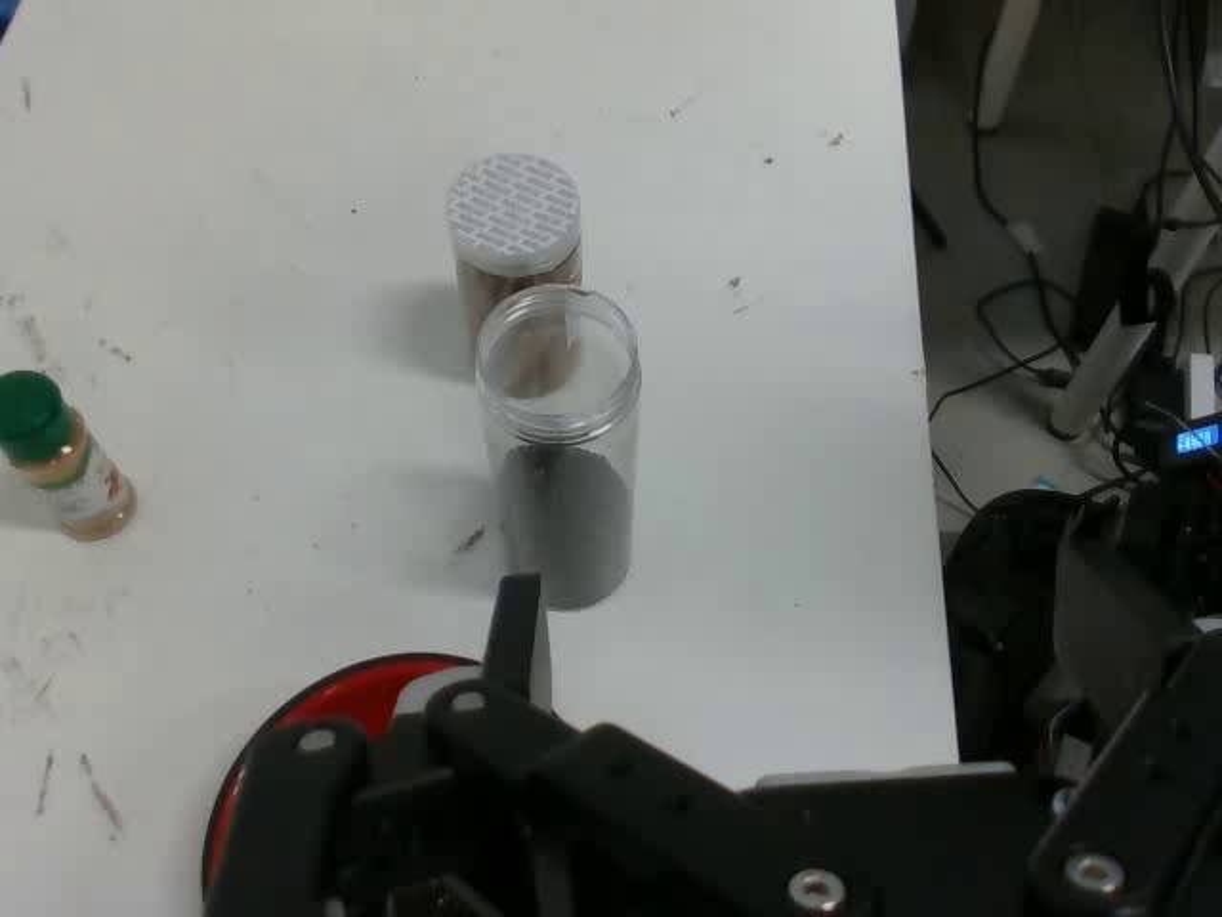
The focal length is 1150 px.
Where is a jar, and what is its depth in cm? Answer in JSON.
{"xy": [562, 440], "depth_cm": 43.0}
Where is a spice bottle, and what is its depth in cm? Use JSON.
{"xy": [48, 444], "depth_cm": 51.5}
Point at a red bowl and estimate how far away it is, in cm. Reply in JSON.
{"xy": [363, 692], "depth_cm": 49.1}
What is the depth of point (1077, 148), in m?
1.474
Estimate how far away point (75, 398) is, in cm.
62.6
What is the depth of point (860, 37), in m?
0.775
